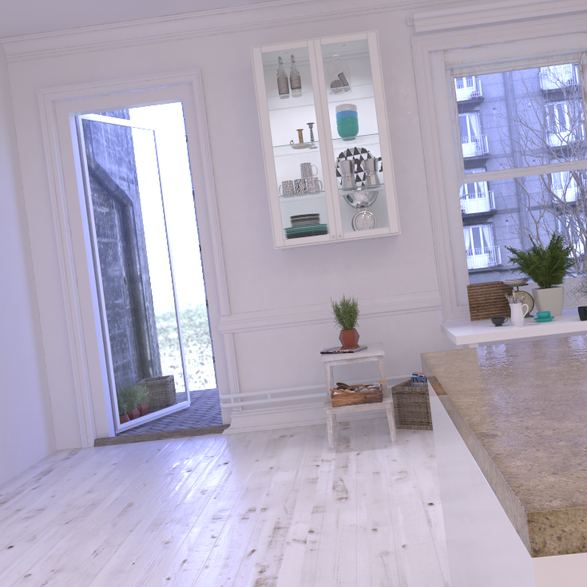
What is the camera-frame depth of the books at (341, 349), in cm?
452.2
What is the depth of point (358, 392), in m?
4.231
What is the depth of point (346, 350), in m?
4.517
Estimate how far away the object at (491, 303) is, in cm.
462.1
